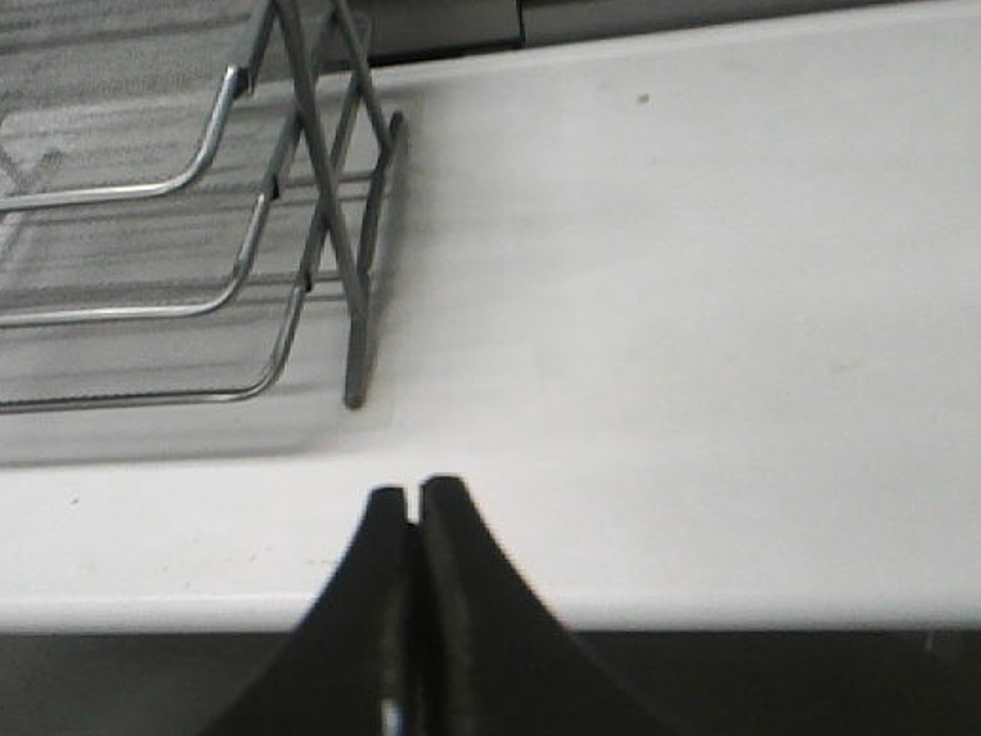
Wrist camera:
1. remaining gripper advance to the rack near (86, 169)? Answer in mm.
309 millimetres.
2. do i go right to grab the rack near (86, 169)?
No.
